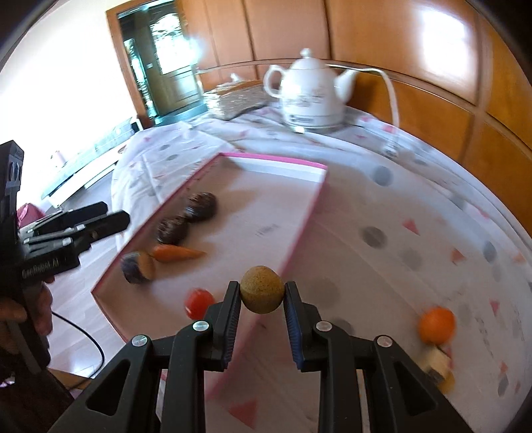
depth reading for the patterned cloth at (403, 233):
205 mm.
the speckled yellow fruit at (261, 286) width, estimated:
26 mm.
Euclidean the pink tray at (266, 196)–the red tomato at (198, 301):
165 mm.
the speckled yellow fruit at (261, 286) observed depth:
106 mm.
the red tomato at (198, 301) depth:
163 mm.
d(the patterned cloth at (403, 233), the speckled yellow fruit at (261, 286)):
200 mm.
